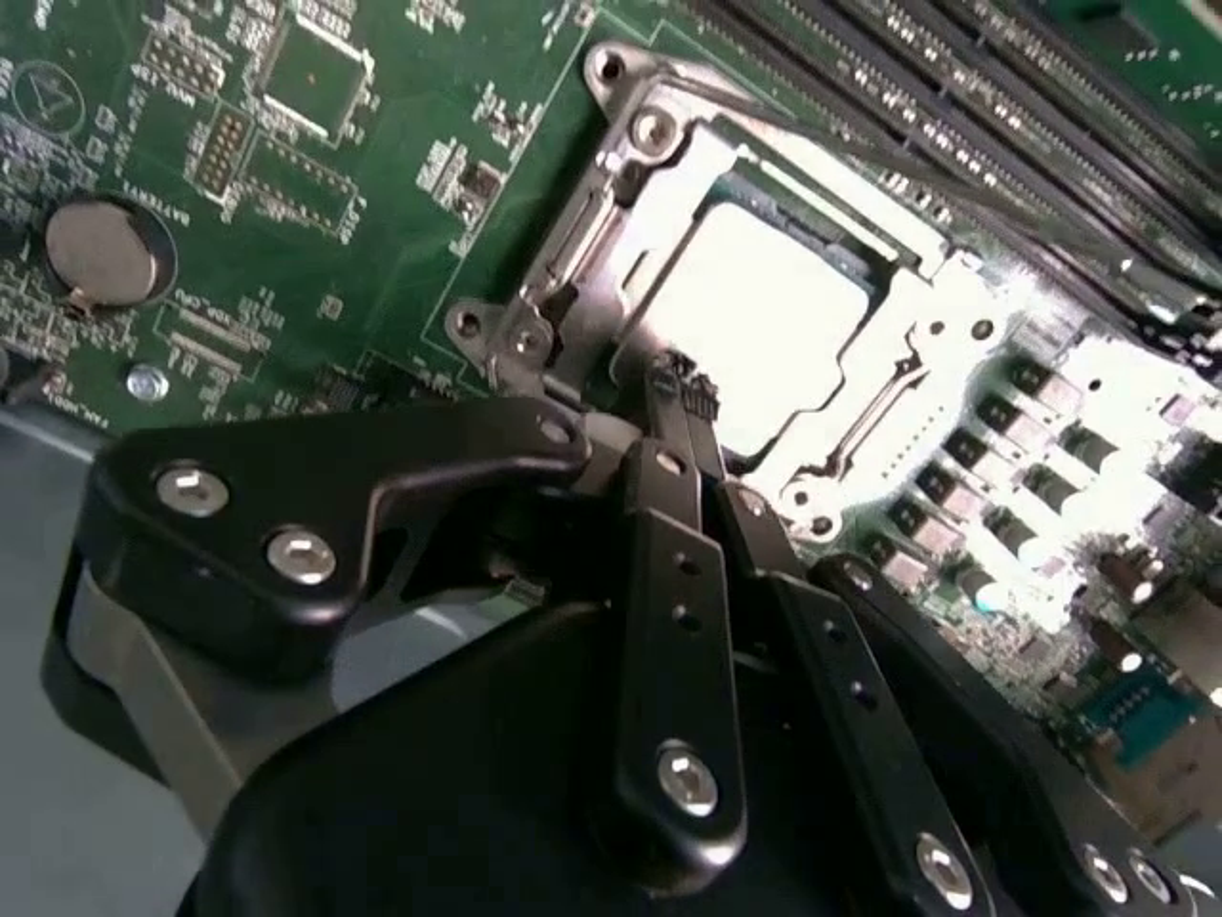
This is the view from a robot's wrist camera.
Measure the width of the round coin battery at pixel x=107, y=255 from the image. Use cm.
2.4 cm
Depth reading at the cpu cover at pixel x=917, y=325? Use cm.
15.6 cm
